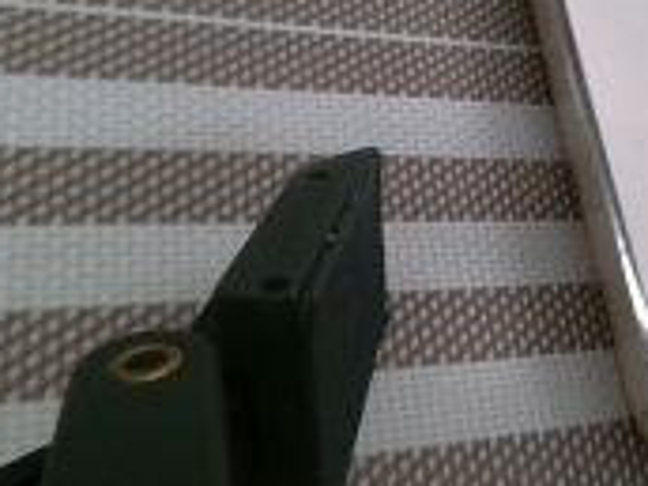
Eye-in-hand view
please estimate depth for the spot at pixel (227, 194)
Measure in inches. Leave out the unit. 4.9
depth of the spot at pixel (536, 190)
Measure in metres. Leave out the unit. 0.137
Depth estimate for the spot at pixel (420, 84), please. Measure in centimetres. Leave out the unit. 13.9
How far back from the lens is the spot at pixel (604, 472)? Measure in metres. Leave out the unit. 0.122
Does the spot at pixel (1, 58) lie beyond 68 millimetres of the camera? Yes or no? yes
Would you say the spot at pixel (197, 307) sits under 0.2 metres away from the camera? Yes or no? yes
